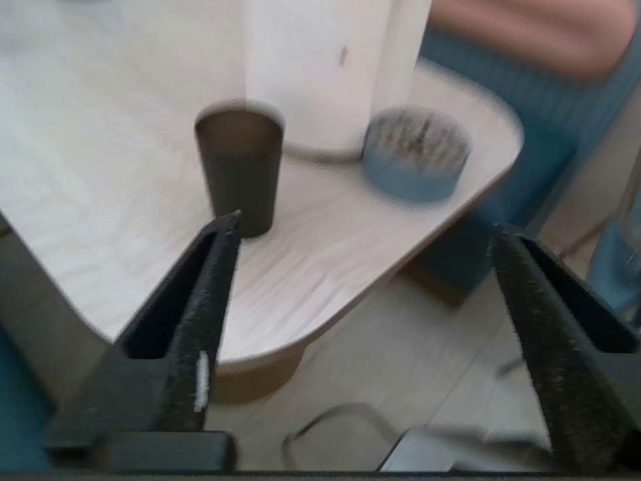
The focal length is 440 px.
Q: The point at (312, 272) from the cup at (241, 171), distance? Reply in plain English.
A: Measured in 3D, the distance from the point at (312, 272) to the cup at (241, 171) is 118 millimeters.
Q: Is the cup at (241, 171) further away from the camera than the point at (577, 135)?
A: nope
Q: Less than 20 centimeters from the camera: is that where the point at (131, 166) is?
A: nope
